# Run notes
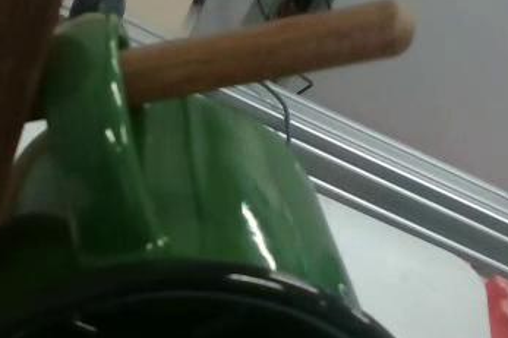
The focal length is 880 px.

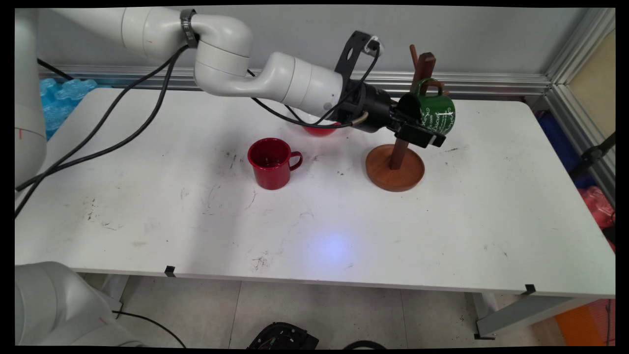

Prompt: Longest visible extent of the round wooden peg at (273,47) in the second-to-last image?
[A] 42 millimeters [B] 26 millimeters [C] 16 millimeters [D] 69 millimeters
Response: A

